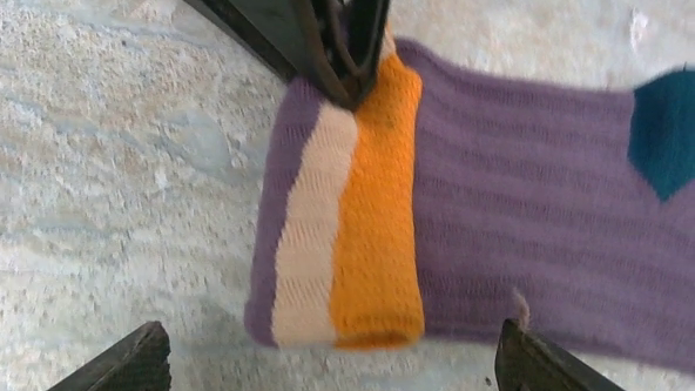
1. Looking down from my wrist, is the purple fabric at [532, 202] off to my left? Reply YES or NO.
NO.
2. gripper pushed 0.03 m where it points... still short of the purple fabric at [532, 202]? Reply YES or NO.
YES.
